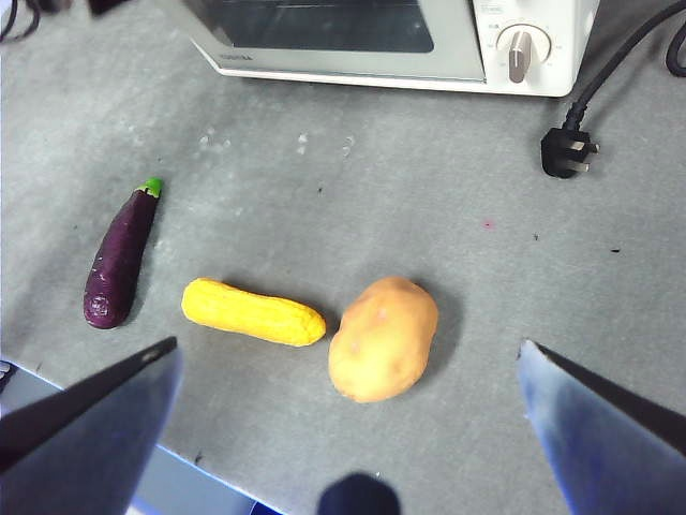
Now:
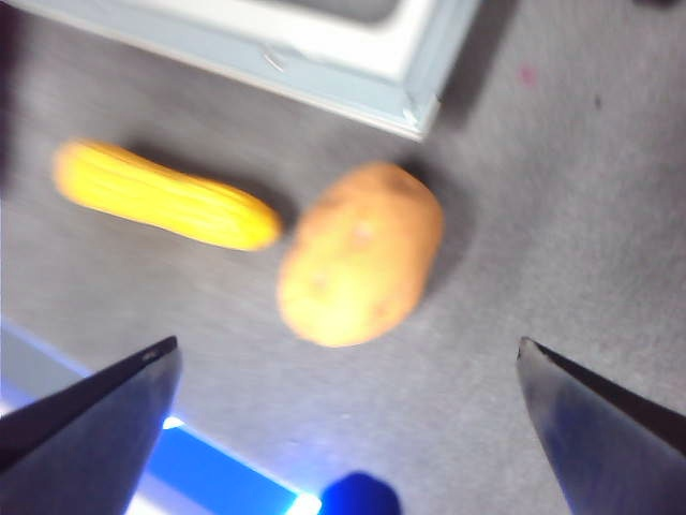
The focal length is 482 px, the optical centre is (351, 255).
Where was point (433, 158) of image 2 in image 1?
[430, 276]
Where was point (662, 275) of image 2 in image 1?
[598, 346]
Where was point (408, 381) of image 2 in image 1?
[424, 441]
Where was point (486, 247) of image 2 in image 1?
[472, 335]
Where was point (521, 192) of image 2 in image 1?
[493, 296]
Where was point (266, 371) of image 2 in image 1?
[316, 441]
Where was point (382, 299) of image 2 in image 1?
[395, 361]
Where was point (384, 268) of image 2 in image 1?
[396, 339]
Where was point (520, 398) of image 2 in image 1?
on the gripper
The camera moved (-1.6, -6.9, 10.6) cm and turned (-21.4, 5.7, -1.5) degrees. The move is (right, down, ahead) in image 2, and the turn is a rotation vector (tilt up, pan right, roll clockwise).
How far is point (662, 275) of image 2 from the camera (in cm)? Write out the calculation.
Match in image 1: (598, 346)
Lens distortion: small
Corrected for the turn = (598, 346) rotated by (21.4, -5.7, 1.5) degrees = (539, 169)
Parallax in x = 539 - 662 = -123 px
Pixels from centre = 539 - 351 = 188 px
Depth = (focal length * move right - pixels from centre * move ahead) / parallax = (482 * (-1.6) - 188 * 10.6) / (-123) = (-771.2 - 1992.8) / (-123) = -2764 / (-123) = 22.5 cm
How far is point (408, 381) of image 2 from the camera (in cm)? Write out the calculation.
Match in image 1: (424, 441)
Lens distortion: small
Corrected for the turn = (424, 441) rotated by (21.4, -5.7, 1.5) degrees = (370, 253)
Parallax in y = 253 - 381 = -128 px
Pixels from centre = 253 - 255 = -2 px
Depth = (focal length * move down - pixels from centre * move ahead) / parallax = (482 * (-6.9) - (-2) * 10.6) / (-128) = (-3325.8 - (-21.2)) / (-128) = -3304.6 / (-128) = 25.8 cm
